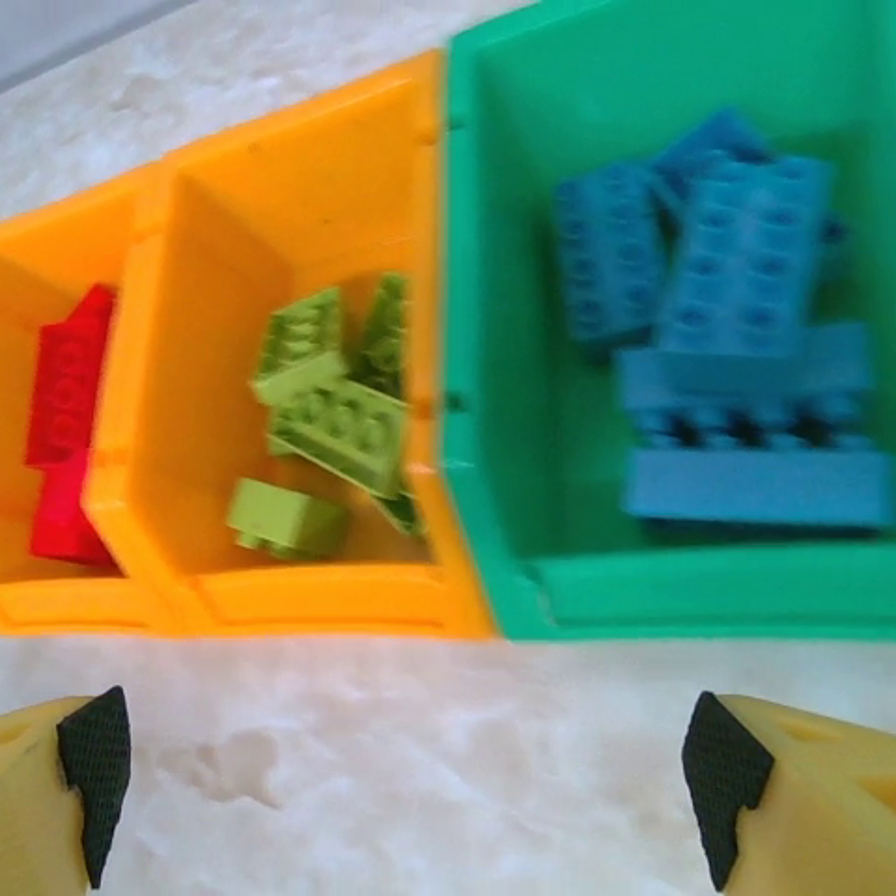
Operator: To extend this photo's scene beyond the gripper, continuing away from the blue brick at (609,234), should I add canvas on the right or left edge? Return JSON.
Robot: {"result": "left"}
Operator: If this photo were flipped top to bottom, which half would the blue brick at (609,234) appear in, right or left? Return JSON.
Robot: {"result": "right"}
